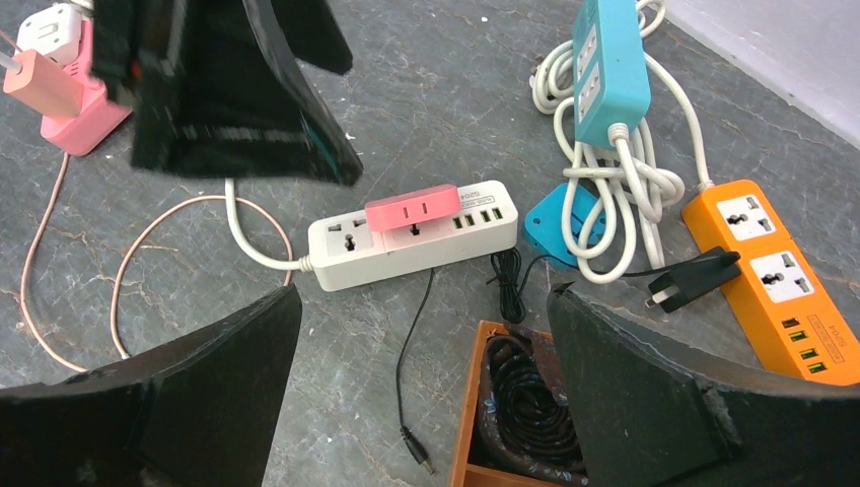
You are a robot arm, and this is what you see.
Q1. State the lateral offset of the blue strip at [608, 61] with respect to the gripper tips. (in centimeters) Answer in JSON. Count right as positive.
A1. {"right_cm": 12.5}

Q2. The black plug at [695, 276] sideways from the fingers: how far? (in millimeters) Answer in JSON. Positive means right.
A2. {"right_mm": 191}

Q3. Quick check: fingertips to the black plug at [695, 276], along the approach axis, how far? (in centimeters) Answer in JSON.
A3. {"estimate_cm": 9.6}

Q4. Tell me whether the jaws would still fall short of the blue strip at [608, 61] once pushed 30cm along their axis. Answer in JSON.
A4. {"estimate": false}

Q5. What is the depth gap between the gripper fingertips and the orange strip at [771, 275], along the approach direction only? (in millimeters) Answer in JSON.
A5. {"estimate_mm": 100}

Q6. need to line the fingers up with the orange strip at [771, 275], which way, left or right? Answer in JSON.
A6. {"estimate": "right"}

